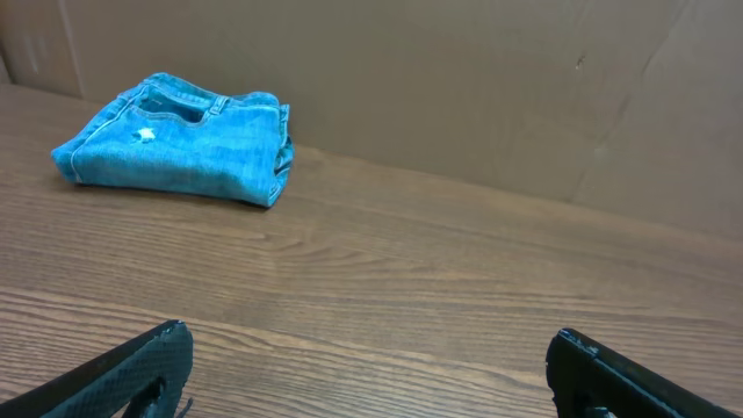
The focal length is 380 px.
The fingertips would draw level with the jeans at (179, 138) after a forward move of 34.8 cm.
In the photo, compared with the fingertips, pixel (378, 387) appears lower.
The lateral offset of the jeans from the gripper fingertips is 22.1 cm left.
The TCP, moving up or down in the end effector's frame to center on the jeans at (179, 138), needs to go 4.3 cm down.
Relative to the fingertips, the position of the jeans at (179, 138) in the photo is higher.
